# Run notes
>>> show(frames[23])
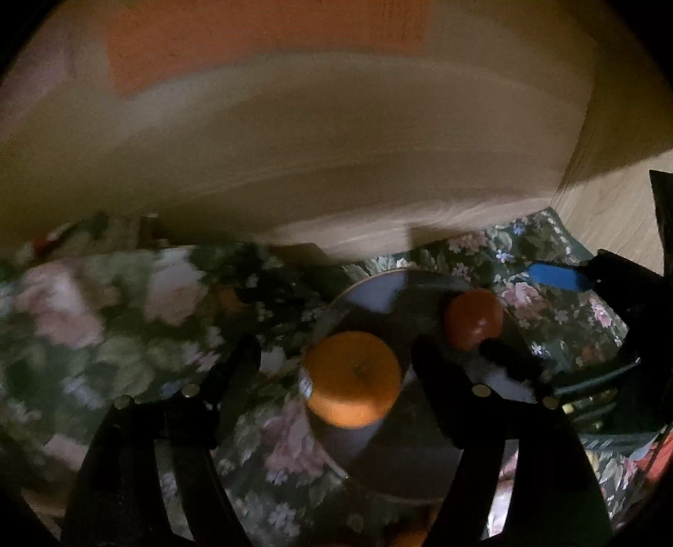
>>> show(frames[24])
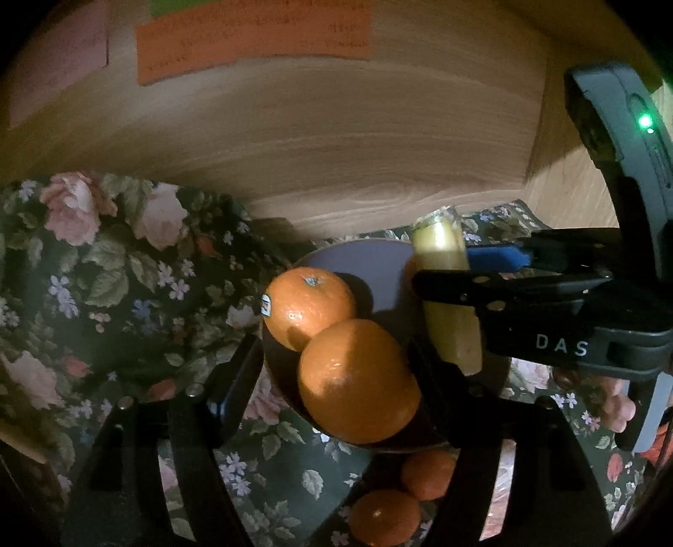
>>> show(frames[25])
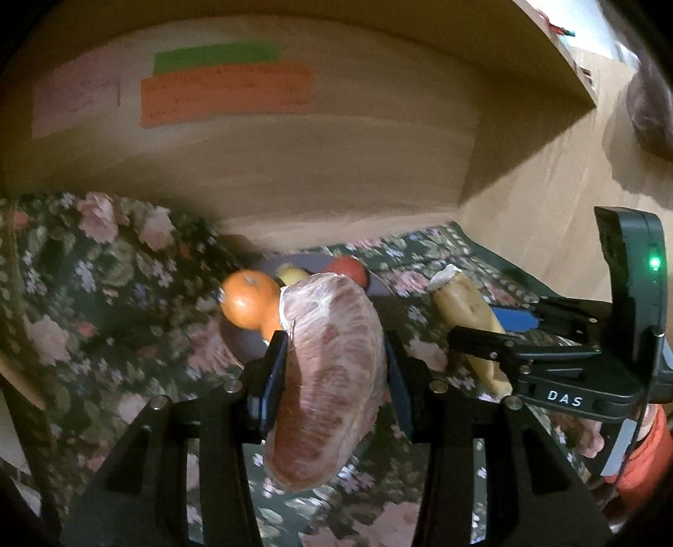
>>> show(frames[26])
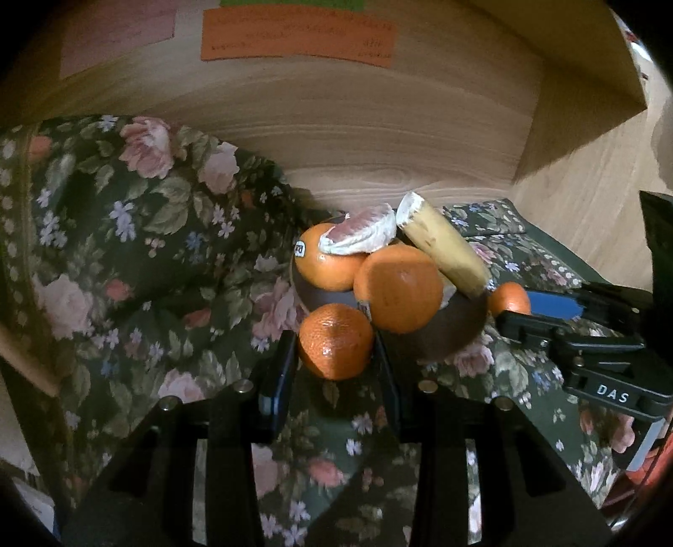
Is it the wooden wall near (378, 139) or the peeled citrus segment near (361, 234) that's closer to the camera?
peeled citrus segment
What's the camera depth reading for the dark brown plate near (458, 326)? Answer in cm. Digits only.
20.6
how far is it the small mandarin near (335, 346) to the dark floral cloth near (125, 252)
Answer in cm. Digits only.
15.8
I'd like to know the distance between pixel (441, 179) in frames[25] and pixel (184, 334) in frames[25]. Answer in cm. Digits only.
45.3
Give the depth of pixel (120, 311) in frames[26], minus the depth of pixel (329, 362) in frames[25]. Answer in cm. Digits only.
5.0
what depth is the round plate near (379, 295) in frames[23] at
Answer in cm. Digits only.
21.9
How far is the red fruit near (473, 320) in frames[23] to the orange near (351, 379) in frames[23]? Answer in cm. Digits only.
10.2
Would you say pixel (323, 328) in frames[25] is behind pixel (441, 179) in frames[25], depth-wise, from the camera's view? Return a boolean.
False
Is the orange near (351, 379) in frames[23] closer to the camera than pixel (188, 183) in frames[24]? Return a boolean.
True
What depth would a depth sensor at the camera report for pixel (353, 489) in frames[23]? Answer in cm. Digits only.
13.3
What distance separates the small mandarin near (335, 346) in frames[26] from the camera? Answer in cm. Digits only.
10.7
